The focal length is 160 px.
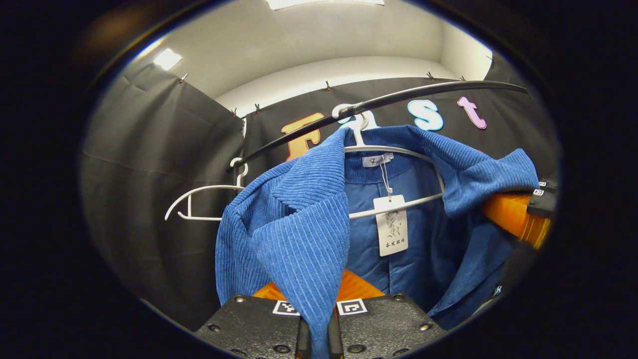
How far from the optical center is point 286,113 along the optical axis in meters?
0.92

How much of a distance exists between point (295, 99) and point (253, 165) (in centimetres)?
56.0

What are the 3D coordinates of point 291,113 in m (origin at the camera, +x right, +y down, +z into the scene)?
(-0.167, -0.482, 0.903)

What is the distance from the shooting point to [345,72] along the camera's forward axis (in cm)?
147.5

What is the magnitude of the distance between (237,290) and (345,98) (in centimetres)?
103.1

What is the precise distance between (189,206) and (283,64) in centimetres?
230.4

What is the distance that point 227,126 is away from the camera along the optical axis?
2.801 ft

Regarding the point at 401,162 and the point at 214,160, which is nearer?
the point at 401,162

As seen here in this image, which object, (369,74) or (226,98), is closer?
(369,74)

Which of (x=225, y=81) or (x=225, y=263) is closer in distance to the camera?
(x=225, y=263)

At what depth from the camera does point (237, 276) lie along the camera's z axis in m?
0.14

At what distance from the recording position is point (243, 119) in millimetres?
1053

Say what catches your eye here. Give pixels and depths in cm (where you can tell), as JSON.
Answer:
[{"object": "black rail", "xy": [398, 97], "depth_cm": 17.9}, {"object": "blue corduroy jacket", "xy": [299, 219]}]

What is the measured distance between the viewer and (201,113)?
2.062 feet

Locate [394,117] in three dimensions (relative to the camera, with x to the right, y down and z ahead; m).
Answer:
(0.402, -0.385, 0.714)

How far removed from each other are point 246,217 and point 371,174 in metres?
0.17

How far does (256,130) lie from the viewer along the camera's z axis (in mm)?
954

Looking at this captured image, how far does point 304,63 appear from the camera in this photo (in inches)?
64.09
